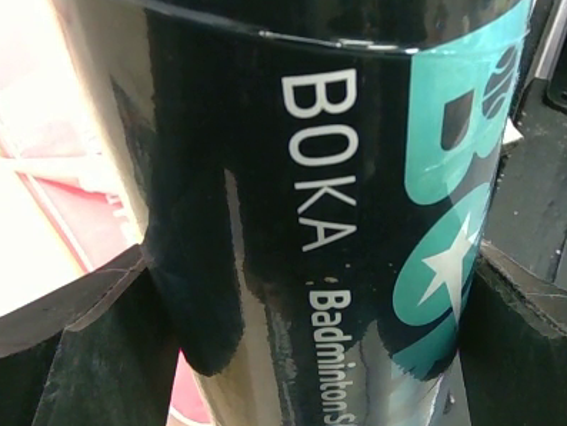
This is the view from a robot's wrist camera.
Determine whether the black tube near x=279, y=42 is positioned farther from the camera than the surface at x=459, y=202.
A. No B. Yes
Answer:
A. No
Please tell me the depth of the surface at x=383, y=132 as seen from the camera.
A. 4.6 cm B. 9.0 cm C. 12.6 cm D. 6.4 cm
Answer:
D. 6.4 cm
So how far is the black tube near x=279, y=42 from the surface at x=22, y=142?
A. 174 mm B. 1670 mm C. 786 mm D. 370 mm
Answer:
D. 370 mm
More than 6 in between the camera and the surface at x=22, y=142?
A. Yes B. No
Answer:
A. Yes
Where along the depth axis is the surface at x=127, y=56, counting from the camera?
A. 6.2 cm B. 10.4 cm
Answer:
A. 6.2 cm
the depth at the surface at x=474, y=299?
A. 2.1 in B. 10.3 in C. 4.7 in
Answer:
C. 4.7 in
